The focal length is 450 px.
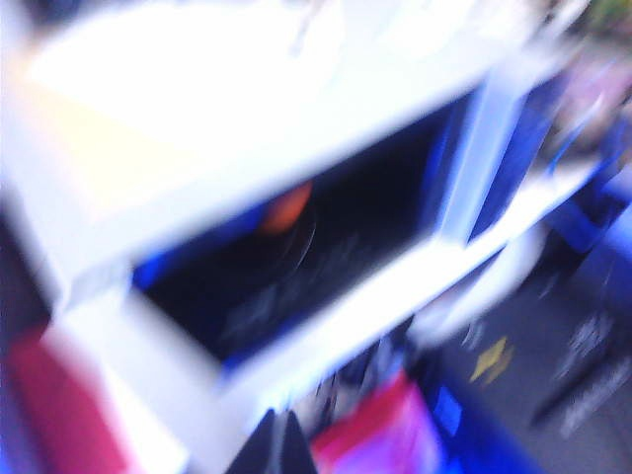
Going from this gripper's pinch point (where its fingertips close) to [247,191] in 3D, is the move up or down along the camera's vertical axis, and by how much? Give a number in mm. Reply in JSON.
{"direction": "up", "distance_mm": 68}

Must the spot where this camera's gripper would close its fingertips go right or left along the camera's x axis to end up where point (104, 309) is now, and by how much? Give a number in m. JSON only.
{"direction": "left", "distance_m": 0.103}

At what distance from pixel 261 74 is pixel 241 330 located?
242mm

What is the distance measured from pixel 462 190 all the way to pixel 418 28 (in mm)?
169

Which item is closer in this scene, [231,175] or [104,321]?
[104,321]

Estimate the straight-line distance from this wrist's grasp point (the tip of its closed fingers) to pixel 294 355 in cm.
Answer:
38.3

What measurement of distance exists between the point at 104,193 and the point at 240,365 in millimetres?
228

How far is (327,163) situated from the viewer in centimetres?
30.9

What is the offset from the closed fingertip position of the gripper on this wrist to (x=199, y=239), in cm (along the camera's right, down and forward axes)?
(-6.6, -3.7, 17.5)

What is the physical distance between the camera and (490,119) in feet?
1.32

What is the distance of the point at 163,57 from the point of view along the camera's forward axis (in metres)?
0.38

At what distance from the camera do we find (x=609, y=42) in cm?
77.7

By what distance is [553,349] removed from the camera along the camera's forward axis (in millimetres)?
750

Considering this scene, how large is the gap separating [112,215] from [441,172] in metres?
0.32

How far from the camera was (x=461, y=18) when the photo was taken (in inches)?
17.51

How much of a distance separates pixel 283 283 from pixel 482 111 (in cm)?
26.1

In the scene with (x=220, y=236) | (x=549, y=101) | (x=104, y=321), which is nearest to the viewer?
(x=104, y=321)

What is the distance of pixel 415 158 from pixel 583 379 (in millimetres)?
513

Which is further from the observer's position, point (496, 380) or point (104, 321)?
point (496, 380)

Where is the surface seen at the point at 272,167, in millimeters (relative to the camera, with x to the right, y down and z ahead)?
(-35, -47, 299)

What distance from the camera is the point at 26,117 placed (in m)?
0.33

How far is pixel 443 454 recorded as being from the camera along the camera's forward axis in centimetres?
74.8

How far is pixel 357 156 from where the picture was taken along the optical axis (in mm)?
329

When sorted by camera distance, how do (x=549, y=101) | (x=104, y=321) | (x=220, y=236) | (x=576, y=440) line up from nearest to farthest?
(x=104, y=321) < (x=220, y=236) < (x=549, y=101) < (x=576, y=440)

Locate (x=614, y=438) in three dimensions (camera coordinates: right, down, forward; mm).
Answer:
(426, 295, 657)

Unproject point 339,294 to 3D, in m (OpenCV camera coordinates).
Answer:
(0.016, 0.061, 0.482)

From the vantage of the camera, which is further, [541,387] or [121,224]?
[541,387]
